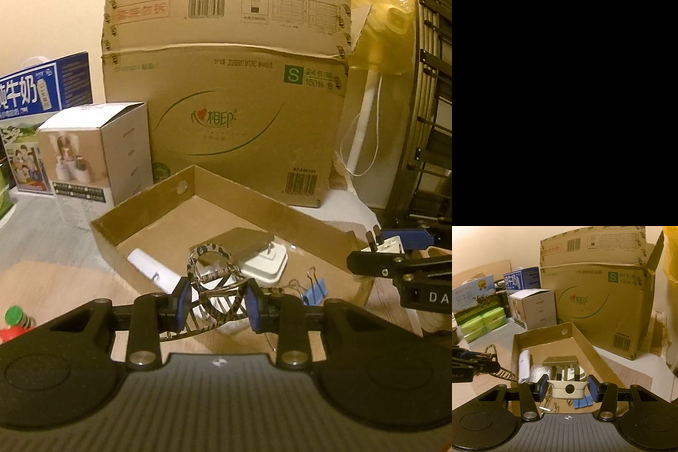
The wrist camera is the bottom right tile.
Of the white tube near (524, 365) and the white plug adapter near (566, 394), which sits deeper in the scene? The white tube
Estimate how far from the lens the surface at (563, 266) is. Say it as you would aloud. Three hundred eighty-four millimetres
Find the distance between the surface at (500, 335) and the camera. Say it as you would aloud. Five hundred seventy-five millimetres
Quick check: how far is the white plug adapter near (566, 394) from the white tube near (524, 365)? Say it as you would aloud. Two hundred fifty millimetres
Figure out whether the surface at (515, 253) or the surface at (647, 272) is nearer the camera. The surface at (647, 272)
